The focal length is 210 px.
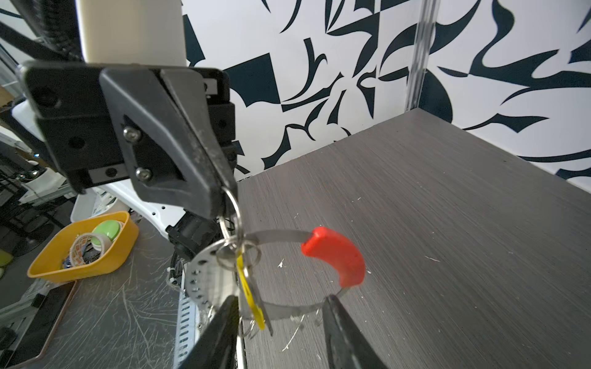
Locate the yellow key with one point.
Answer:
(250, 299)

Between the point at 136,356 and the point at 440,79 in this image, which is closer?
the point at 136,356

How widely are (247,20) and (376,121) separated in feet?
1.814

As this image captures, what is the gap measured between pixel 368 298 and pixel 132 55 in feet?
1.416

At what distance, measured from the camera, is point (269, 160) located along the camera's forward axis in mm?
764

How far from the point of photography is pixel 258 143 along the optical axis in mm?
714

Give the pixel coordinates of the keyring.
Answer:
(278,235)

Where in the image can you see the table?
(447, 223)

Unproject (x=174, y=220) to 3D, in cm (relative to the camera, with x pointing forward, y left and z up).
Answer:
(38.8, 20.0, -5.9)

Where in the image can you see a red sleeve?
[335,256]

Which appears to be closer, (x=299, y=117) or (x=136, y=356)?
(x=136, y=356)

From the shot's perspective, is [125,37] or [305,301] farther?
[305,301]

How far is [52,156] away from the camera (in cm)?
10.3

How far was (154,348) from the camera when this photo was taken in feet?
1.288

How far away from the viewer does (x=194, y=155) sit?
0.081m

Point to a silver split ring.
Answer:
(236, 207)

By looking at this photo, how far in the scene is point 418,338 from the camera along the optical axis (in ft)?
1.040

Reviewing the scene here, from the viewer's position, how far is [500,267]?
1.159ft

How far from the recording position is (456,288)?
1.138 ft

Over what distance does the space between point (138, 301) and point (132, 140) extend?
20.38 inches

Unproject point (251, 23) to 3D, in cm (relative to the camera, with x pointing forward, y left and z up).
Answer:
(51.3, 7.5, 37.8)

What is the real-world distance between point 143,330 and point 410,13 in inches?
39.81
